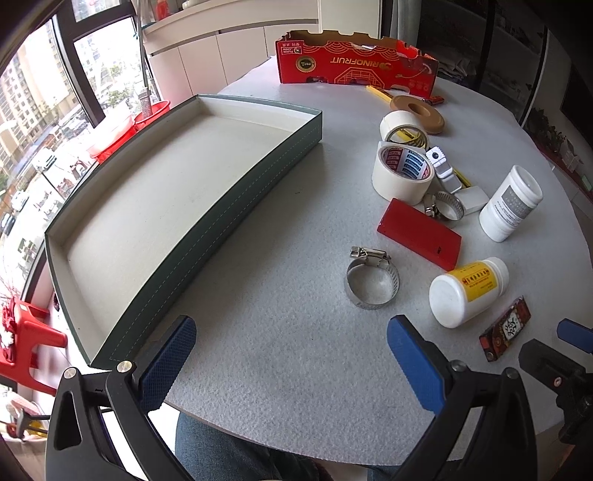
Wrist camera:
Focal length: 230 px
Operator: Find the distance between the red cardboard box at (356, 65) and the long green tray at (237, 207).
Robot: roughly 34.7 cm
Operator: Say whether the metal hose clamp at (373, 279) is located less than 7 cm from the camera that shot this. Yes or no?
Robot: no
Operator: From the camera's viewpoint, is the point at (467, 171) closer in than the long green tray at (237, 207)? Yes or no?
Robot: no
